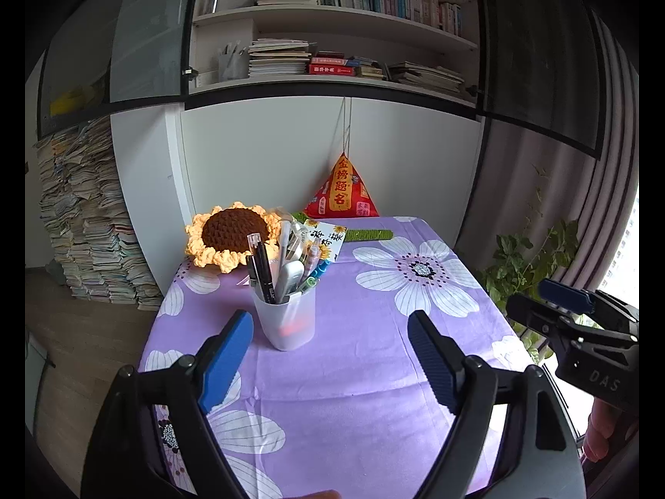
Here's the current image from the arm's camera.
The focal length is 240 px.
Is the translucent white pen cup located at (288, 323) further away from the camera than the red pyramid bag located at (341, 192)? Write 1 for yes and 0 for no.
0
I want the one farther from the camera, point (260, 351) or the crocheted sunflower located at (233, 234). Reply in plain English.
The crocheted sunflower located at (233, 234) is further.
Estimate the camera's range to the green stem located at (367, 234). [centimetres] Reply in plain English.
Approximately 50.1 cm.
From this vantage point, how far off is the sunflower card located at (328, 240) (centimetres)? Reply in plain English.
About 45.7 cm.
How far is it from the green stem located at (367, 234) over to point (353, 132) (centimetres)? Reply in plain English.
~36.6 cm
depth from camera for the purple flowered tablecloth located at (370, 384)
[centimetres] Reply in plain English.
Depth: 24.9 cm.
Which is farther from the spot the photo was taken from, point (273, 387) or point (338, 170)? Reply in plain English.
Probably point (338, 170).
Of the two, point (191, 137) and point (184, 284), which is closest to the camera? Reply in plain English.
It's point (184, 284).
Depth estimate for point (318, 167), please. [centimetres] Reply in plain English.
Close to 70.6 cm.
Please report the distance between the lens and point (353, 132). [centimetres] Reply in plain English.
Close to 65.9 cm.
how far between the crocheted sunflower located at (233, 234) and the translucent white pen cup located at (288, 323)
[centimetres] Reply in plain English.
Around 21.5 cm.
